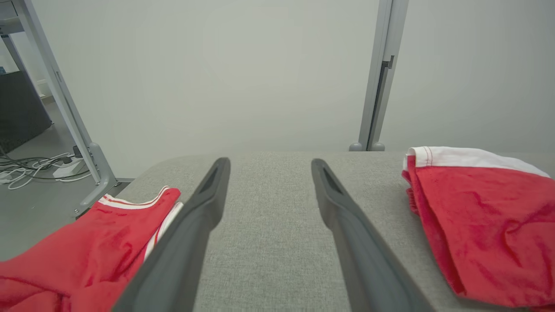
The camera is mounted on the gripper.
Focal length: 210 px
What is the depth value of point (122, 165) in cm? No need to be exact. 82cm.
From this vantage point, how far off is the metal frame leg at (65, 113) in cm? No need to be exact. 76cm.
Could you figure out which of point (123, 177) and point (254, 255) is farther away? Point (123, 177).
What's the depth to point (243, 286) in cm? No need to be exact. 19cm.
how far is it point (254, 255) to the metal frame leg at (65, 113)
Measure in cm. No need to be exact. 97cm.
Say the depth of point (363, 118). Measure in cm. No need to be exact. 64cm.
